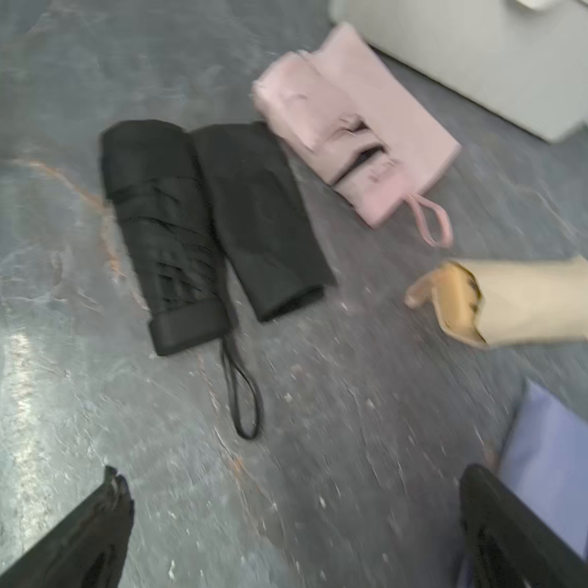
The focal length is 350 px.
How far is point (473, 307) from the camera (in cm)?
30.2
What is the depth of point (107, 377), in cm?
24.0
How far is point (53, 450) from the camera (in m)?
0.220
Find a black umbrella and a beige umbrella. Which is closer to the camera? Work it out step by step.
Black umbrella: pixel (165, 229), depth ≈ 24.2 cm
Beige umbrella: pixel (524, 303), depth ≈ 30.0 cm
Comparison: 24.2 < 30.0
Closer: black umbrella
